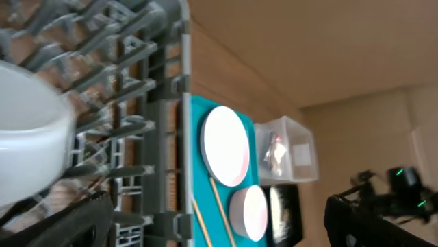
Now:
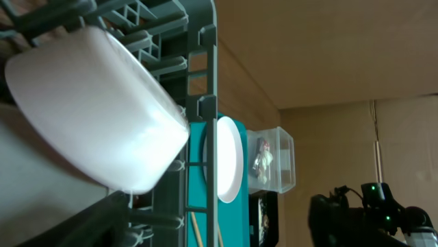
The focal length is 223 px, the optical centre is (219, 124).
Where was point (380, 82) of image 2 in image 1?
[399, 65]
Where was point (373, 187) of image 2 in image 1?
[399, 172]
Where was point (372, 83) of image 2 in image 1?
[390, 66]
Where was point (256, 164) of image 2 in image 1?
[268, 156]
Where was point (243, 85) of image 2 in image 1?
[250, 82]
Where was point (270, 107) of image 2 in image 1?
[287, 104]
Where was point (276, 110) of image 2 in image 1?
[296, 108]
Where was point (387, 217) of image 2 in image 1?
[419, 204]
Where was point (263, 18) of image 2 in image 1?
[252, 14]
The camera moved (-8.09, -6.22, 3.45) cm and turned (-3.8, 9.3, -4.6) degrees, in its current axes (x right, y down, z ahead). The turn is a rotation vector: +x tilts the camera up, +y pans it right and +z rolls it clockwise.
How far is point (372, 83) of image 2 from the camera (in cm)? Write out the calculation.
Match in image 1: (390, 66)
Lens distortion: small
Without the rotation = (390, 66) rotated by (3.8, -9.3, 4.6) degrees = (345, 68)
Shift in x = 345 - 372 = -27 px
Pixels from centre = 345 - 219 = 126 px
Depth = (focal length * move right - pixels from centre * move ahead) / shift = (223 * (-8.09) - 126 * 3.45) / (-27) = (-1804.07 - 434.7) / (-27) = -2238.77 / (-27) = 82.9 cm
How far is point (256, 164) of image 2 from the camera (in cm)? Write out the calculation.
Match in image 1: (268, 156)
Lens distortion: small
Without the rotation = (268, 156) rotated by (3.8, -9.3, 4.6) degrees = (229, 143)
Shift in x = 229 - 256 = -27 px
Pixels from centre = 229 - 219 = 10 px
Depth = (focal length * move right - pixels from centre * move ahead) / shift = (223 * (-8.09) - 10 * 3.45) / (-27) = (-1804.07 - 34.5) / (-27) = -1838.57 / (-27) = 68.1 cm
